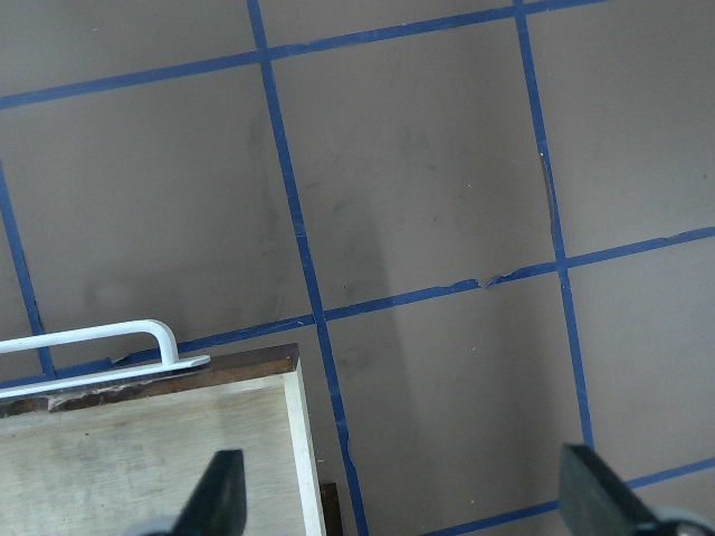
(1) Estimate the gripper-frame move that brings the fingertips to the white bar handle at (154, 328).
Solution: left 141 millimeters, up 5 millimeters and forward 165 millimeters
